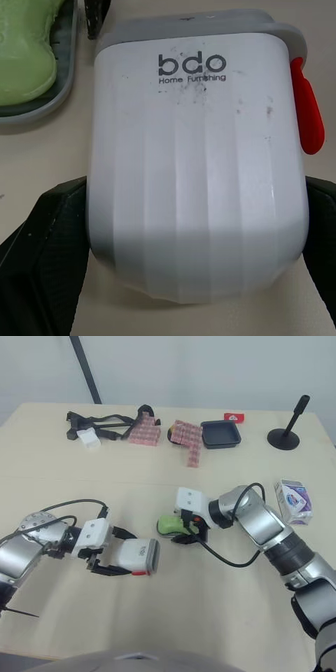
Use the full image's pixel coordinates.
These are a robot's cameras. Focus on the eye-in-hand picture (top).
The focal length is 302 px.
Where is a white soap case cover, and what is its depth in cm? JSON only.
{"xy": [195, 175], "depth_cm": 7.3}
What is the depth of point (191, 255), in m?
0.069
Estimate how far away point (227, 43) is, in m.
0.084
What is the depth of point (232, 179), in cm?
7.2
